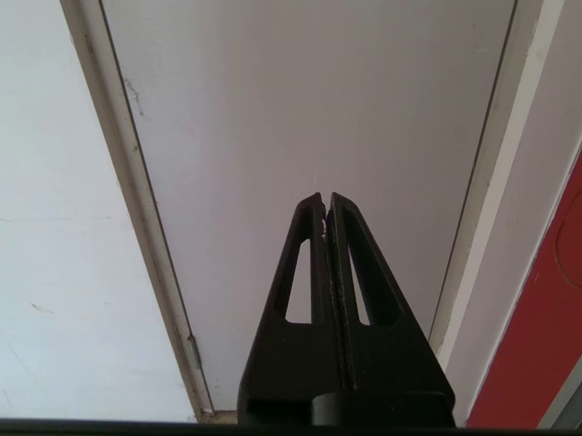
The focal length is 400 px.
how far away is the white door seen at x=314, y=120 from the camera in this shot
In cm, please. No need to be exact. ~57 cm.
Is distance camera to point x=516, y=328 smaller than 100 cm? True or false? True.
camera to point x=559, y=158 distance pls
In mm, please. ~557 mm.
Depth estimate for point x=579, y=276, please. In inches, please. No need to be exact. ~22 in.
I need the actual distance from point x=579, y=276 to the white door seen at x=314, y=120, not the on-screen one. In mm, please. ~435 mm.
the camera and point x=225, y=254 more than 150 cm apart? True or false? False.
